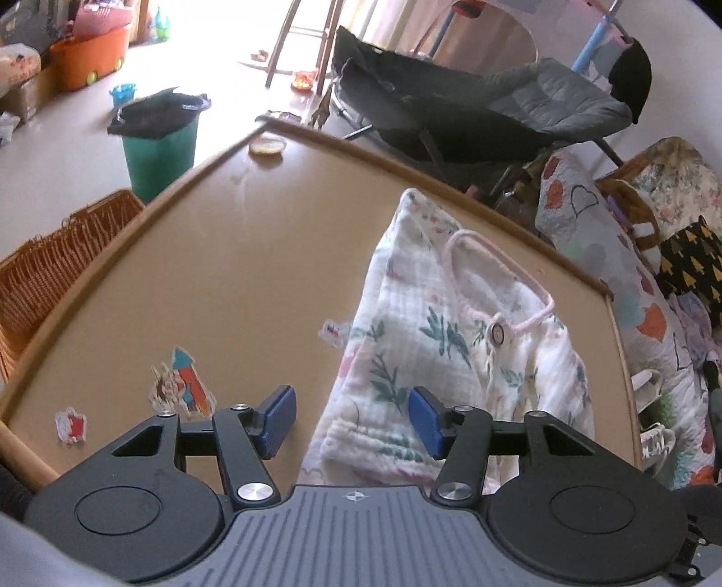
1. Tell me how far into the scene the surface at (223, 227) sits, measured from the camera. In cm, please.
It's about 21.5 cm away.
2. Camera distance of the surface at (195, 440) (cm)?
Maybe 7.9 cm.
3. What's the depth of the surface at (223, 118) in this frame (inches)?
Approximately 44.9 in.
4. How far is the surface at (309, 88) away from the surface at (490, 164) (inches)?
It's about 47.9 in.
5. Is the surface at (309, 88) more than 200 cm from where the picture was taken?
No.
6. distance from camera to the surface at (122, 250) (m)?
It's about 0.175 m away.
